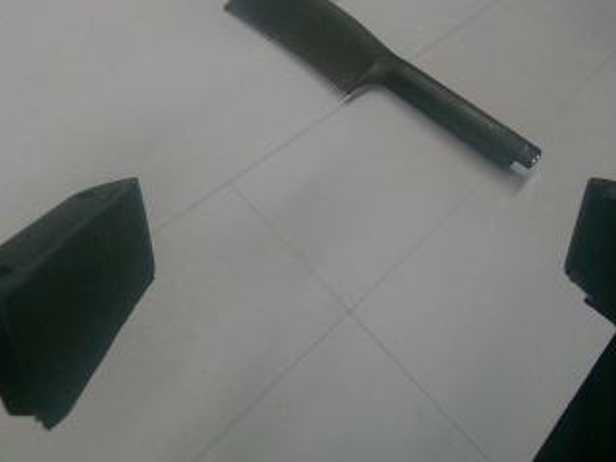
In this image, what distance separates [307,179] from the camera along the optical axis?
231 millimetres

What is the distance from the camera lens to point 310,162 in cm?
23.6

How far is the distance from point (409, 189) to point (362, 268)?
5.7 cm

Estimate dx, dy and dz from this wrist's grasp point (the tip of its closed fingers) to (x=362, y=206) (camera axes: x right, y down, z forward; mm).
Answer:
(19, -9, 121)

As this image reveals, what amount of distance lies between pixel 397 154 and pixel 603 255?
0.580 feet

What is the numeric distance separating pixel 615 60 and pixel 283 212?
0.943ft

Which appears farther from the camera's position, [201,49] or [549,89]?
[549,89]

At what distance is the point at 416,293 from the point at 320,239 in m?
0.057

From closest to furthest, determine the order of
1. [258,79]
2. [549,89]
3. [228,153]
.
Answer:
[228,153]
[258,79]
[549,89]

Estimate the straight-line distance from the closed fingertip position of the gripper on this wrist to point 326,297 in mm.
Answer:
106

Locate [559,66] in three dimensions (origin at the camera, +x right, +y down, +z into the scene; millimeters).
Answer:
(184, -121, 293)

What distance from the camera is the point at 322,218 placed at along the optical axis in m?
0.223

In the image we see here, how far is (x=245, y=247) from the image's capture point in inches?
8.34

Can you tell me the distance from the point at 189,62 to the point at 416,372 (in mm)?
216

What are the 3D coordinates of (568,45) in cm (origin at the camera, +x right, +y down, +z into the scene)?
(19.8, -14.1, 30.4)

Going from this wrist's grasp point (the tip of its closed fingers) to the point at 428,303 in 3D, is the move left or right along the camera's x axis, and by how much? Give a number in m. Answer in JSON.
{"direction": "right", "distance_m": 0.051}

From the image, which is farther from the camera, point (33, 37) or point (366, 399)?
point (33, 37)

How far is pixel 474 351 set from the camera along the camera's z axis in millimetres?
204

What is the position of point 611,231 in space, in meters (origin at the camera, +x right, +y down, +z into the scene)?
(0.056, 0.000, 0.074)

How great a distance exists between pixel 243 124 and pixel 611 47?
0.962 feet

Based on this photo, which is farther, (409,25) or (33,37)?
(409,25)

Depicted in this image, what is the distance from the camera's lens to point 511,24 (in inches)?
11.98

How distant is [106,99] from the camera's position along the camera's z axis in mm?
236

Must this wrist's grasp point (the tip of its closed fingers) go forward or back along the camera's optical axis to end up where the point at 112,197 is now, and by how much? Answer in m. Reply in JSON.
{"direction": "back", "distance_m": 0.031}

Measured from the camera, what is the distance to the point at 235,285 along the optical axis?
20.3 cm

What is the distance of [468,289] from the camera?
0.217 meters

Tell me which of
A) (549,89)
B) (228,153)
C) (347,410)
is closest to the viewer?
(347,410)
